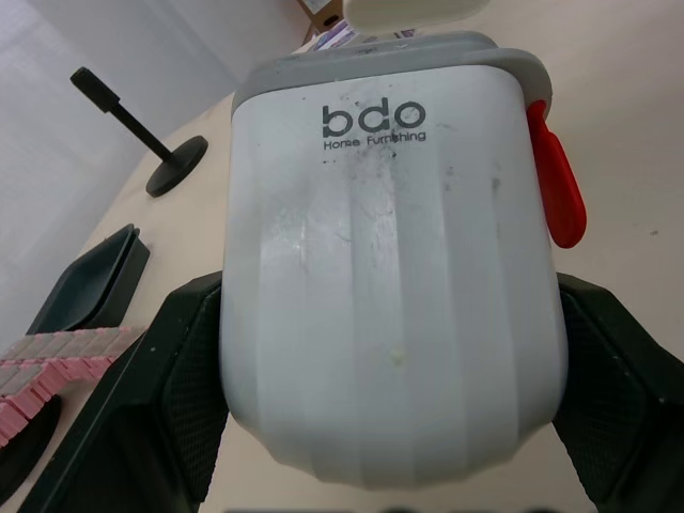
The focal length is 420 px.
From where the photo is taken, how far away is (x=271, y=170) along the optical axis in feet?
0.262

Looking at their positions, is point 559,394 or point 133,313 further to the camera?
point 133,313

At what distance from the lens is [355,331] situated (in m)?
0.067

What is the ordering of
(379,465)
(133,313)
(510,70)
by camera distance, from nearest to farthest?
(379,465) → (510,70) → (133,313)

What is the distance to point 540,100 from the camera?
0.090 meters

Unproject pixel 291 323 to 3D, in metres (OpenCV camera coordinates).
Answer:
(-0.009, 0.011, 0.069)

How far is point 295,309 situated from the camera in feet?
0.229

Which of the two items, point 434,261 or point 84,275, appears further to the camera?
point 84,275

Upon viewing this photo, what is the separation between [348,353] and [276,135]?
4.5 centimetres

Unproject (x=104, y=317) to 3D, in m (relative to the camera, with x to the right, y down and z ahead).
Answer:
(-0.197, 0.051, 0.342)

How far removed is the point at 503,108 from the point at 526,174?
14 mm

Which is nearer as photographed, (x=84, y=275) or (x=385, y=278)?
(x=385, y=278)

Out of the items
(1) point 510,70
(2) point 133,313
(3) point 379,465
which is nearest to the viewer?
(3) point 379,465

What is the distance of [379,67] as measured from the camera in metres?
0.084

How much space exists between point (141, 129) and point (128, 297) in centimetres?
25.8

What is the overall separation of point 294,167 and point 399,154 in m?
0.020

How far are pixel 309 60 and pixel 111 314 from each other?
0.334m

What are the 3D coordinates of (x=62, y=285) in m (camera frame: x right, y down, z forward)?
(-0.285, 0.030, 0.420)

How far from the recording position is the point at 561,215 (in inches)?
3.64

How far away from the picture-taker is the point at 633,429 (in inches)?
2.37

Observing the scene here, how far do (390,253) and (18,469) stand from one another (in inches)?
13.59

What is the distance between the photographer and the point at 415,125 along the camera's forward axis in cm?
7.7

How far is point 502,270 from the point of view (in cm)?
6.8
